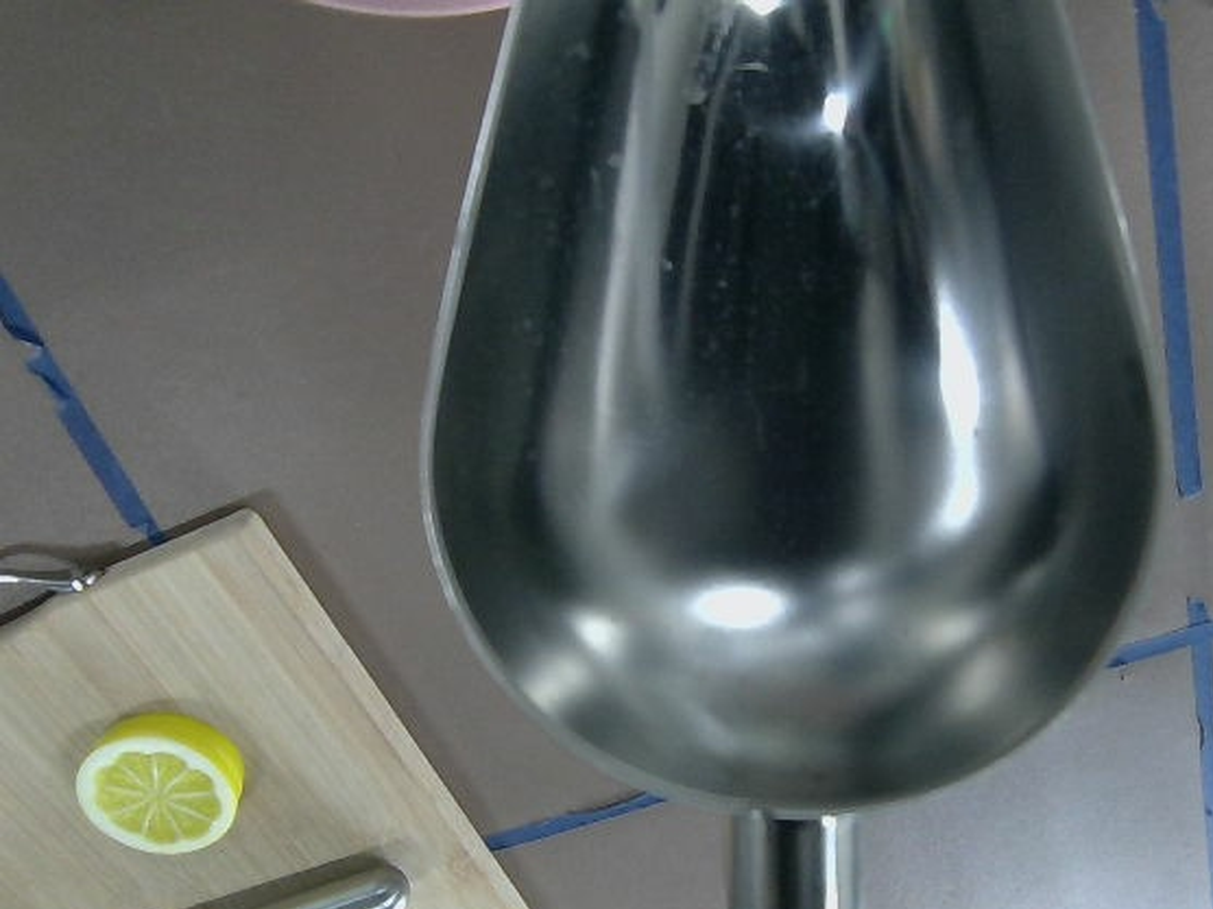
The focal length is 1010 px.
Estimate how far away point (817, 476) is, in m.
0.14
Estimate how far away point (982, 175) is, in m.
0.16
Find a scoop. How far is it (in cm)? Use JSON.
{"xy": [793, 456], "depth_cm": 14.5}
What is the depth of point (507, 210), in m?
0.15
